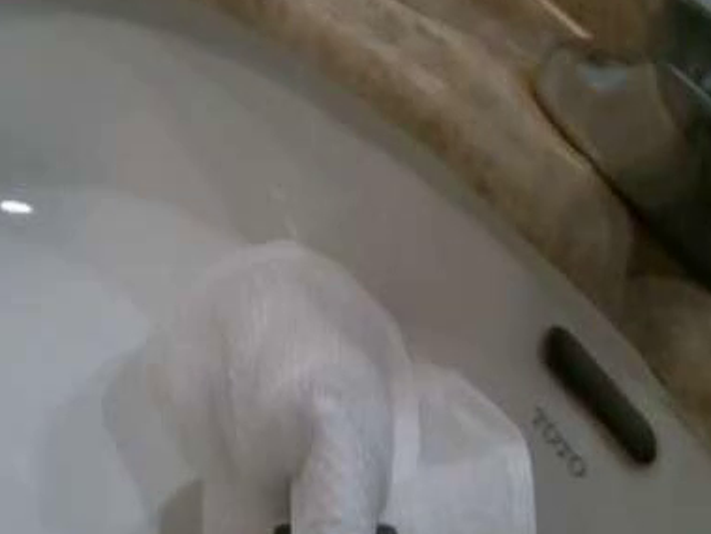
Input: How far from the camera would you say point (569,2) is in centimeters? No need to be exact. Return JSON.
Output: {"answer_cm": 31}
Input: Need depth of point (695,351) from the camera. (in centimeters) No need to be exact. Return JSON.
Output: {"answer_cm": 21}
Input: When you look at this photo, can you tell me which of the two, point (340,484) or point (627,385), is positioned farther away from the camera that took it? Return JSON.
Output: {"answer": "point (627,385)"}
Input: Tell me the distance from the camera to point (554,111). (in centimeters) No need to be exact. Return JSON.
Output: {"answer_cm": 26}
Input: Quick one: depth of point (254,115) in centimeters? No need to be exact. Return JSON.
Output: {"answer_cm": 28}
Input: How far are point (340,484) and point (254,115) from each other in centimeters? No need to be exact. Return JSON.
Output: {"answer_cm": 15}
